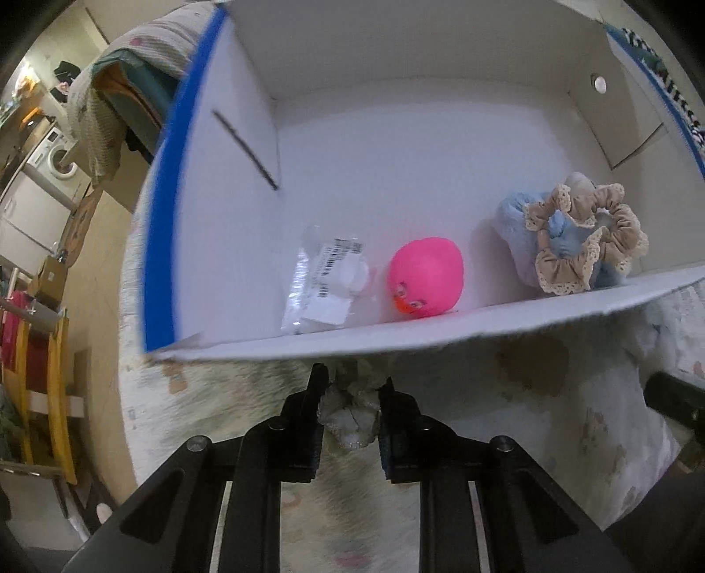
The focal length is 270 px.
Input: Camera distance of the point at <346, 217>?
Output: 178 mm
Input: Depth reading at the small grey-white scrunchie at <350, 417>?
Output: 89 mm
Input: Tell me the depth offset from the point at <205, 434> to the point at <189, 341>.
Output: -79 mm
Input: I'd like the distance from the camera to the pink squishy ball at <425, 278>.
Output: 130 mm
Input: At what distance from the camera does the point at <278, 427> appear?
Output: 79 mm
